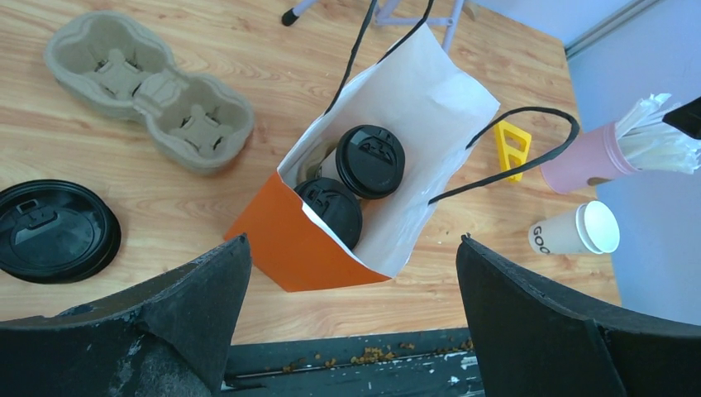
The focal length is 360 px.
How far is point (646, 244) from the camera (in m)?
0.793
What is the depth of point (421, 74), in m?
0.349
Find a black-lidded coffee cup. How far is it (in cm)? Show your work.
Pixel: (364, 163)
Endpoints: (337, 145), (402, 177)
Apparent size = sqrt((402 - 337)^2 + (177 - 145)^2) = 72 px
Real size: about 8.5 cm
Distance from the camera = focal length * real size / apparent size = 360 * 8.5 / 72 = 42.5 cm
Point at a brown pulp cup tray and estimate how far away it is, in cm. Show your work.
Pixel: (110, 61)
Endpoints: (129, 119), (171, 54)
Apparent size = sqrt((171 - 129)^2 + (119 - 54)^2) = 77 px
Real size: about 8.9 cm
Distance from the camera = focal length * real size / apparent size = 360 * 8.9 / 77 = 41.6 cm
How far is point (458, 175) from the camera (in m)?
0.659
